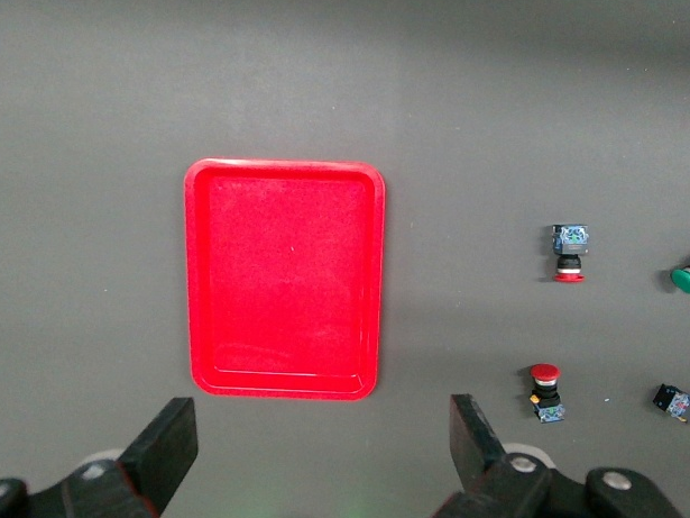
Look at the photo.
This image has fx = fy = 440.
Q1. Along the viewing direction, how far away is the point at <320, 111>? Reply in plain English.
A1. It's roughly 581 mm from the lens.

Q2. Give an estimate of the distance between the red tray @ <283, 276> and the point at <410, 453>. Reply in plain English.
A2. About 335 mm apart.

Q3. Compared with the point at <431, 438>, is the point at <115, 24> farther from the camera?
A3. no

